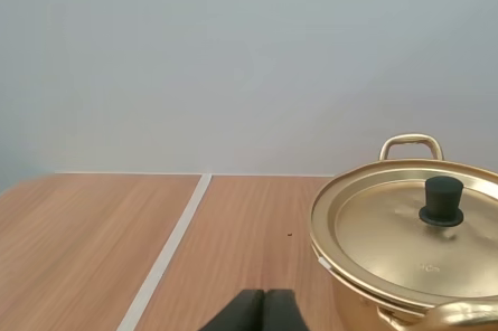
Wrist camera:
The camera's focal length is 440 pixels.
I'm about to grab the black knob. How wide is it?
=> 2.0 centimeters.
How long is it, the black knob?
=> 3.2 centimeters.
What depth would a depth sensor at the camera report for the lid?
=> 26.2 centimeters.
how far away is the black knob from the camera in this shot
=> 26.9 centimeters.
